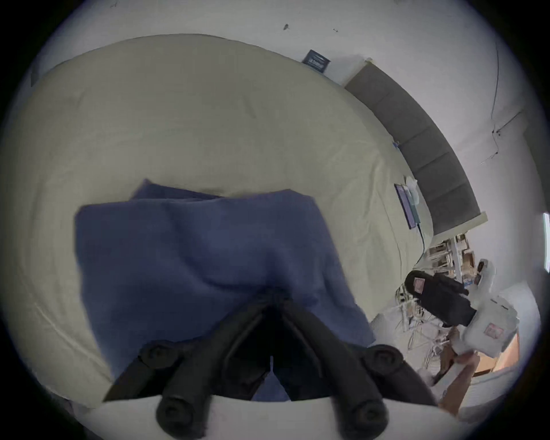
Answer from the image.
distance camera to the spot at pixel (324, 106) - 14.8 inches.
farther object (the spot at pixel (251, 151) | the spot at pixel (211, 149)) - The spot at pixel (251, 151).
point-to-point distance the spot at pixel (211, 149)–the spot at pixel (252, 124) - 3.3 inches.
